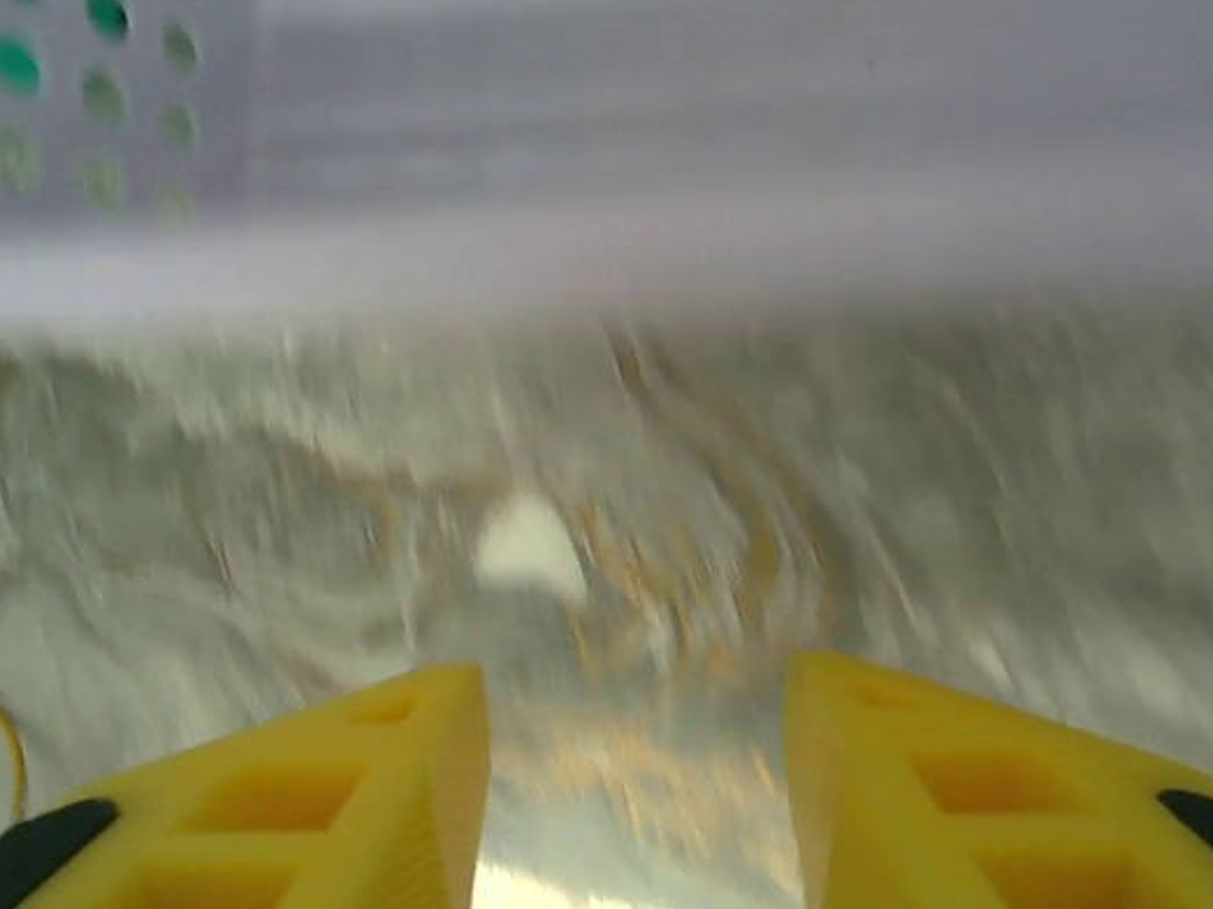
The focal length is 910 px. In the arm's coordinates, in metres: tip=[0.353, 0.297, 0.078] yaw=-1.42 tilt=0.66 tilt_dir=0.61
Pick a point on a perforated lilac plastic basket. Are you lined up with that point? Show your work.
Perforated lilac plastic basket: at (221, 54)
Going straight down, the gripper lands at: (750, 618)
Offset right in the picture ≈ -0.097 m
Offset up in the picture ≈ 0.107 m
Picture right, in the arm's axes = (cos(yaw), sin(yaw)) = (cos(-1.42), sin(-1.42)) = (0.150, -0.989)
Picture up, in the arm's axes = (-sin(yaw), cos(yaw)) = (0.989, 0.150)
Move = offset right × picture right + offset up × picture up = -0.097 × (0.150, -0.989) + 0.107 × (0.989, 0.150) = (0.091, 0.112) m
Goal = tip + move = (0.353, 0.297) + (0.091, 0.112) = (0.444, 0.409) m
Length of the move = √(0.091² + 0.112²) = 0.144 m
Lined up (within 0.02 m)? 0.144 ≥ 0.02, so no
